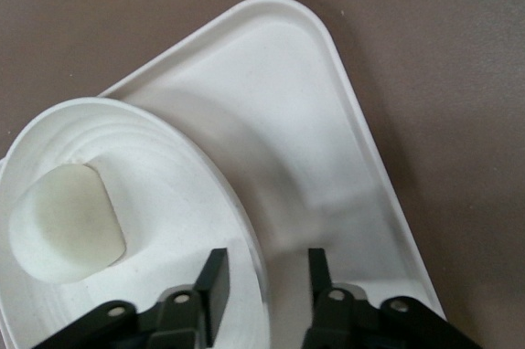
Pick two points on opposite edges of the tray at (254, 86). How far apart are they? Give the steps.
Real size ≈ 14.8 cm
Opposite edges: (194, 33), (371, 302)
Size in the image = √((371 - 194)² + (302 - 33)²) = 322 px
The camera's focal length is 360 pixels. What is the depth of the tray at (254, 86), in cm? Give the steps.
Distance from the camera = focal length · real size / size in the image = 360 · 14.8 / 322 = 16.5 cm
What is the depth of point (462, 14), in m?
0.14
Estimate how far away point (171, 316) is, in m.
0.11
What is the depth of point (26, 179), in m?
0.21
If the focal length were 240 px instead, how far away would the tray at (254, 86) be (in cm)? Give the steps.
Distance from the camera = focal length · real size / size in the image = 240 · 14.8 / 322 = 11.0 cm
